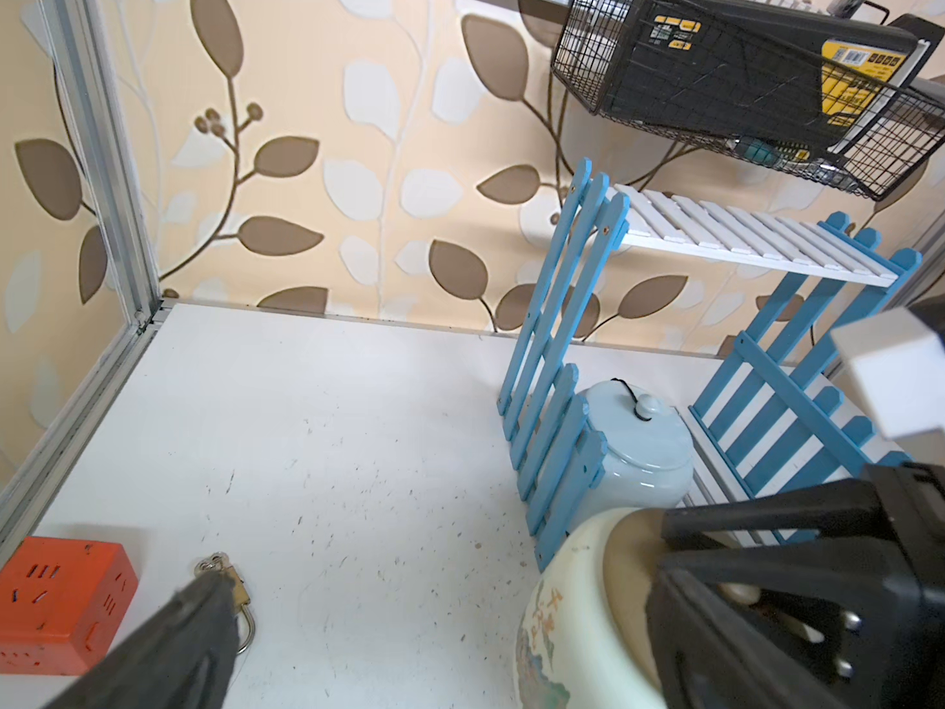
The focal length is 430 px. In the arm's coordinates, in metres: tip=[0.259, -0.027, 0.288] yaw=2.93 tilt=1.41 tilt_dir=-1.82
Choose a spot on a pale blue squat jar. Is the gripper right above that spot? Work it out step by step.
Pale blue squat jar: pixel (643, 450)
Spot straight below the gripper: below the picture
Error right in the picture: about 0.198 m
Error up in the picture: about 0.196 m
Picture right, in the arm's axes = (cos(yaw), sin(yaw)) = (cos(2.93), sin(2.93)) = (-0.978, 0.210)
Picture up, in the arm's axes = (-sin(yaw), cos(yaw)) = (-0.210, -0.978)
Move = error right * picture right + error up * picture up = 0.198 * (-0.978, 0.210) + 0.196 * (-0.210, -0.978) = (-0.235, -0.150) m
Target = tip + move = (0.259, -0.027) + (-0.235, -0.150) = (0.024, -0.177) m
Length of the move = sqrt((-0.235)^2 + (-0.150)^2) = 0.279 m
Lined up (within 0.02 m)? 0.279 >= 0.02, so no
